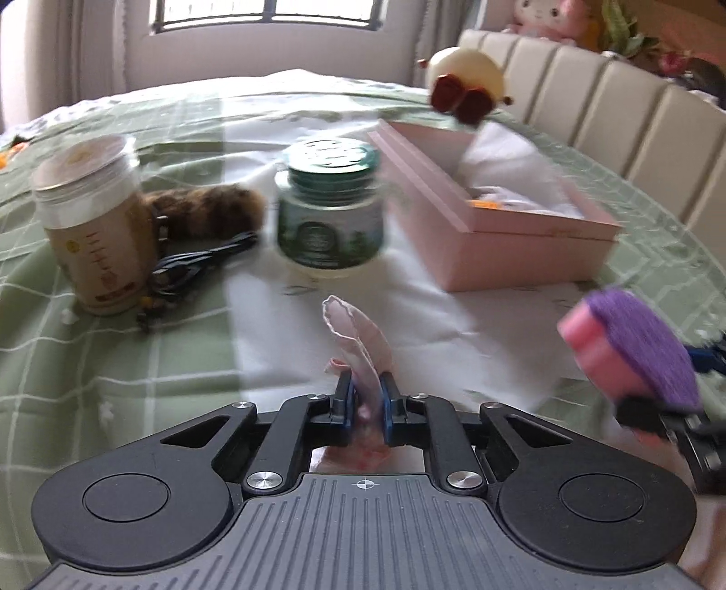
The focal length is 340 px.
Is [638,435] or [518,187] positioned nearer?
[638,435]

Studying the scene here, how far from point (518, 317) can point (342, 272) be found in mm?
129

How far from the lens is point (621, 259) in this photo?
0.319m

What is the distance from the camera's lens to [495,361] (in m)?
0.194

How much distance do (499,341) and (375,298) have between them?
0.283ft

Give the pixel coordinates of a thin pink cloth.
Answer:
(359,345)

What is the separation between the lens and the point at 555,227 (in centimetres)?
21.9

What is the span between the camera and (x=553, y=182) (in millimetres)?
308

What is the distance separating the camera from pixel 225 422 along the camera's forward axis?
0.083m

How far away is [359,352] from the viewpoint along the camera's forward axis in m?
0.126

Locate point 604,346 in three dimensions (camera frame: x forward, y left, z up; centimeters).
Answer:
(13.7, -11.8, -2.4)

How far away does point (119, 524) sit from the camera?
3.8cm

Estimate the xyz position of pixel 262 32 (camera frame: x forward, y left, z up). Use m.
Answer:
(1.439, 0.598, 1.530)

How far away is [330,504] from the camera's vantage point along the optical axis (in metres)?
0.054

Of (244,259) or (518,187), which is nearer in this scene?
(244,259)

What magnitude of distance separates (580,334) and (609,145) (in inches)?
29.96

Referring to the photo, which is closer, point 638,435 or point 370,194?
point 638,435

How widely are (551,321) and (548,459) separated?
197 millimetres
